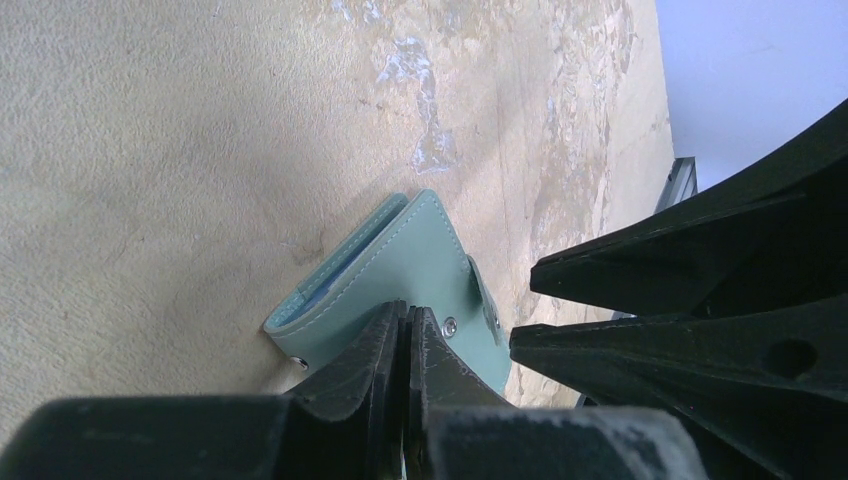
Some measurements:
> My fingers vs the small grey-green card holder seen at (401, 260): how far apart, left to right?
0.3 centimeters left to line up with the small grey-green card holder seen at (401, 260).
> Going 3 centimeters along the direction the fingers point: short of the small grey-green card holder seen at (401, 260) still? True or false?
false
